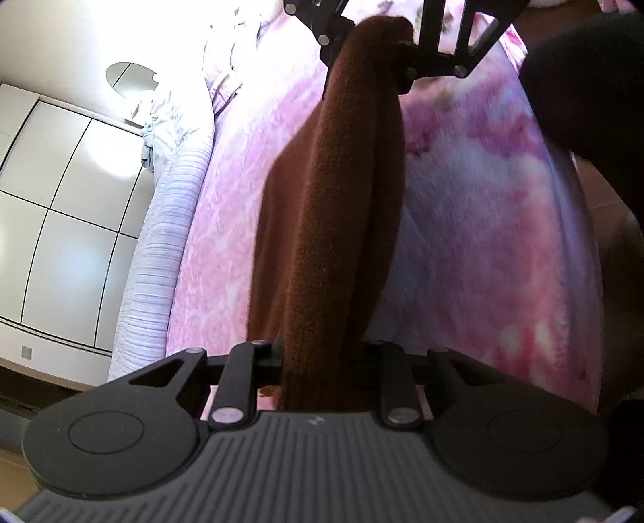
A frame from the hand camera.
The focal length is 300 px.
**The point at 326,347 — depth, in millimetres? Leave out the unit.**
93

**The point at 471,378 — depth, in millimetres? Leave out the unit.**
75

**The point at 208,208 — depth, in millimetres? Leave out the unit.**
695

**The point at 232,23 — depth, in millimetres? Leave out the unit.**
855

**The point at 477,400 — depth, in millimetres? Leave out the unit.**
60

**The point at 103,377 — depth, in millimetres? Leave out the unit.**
1376

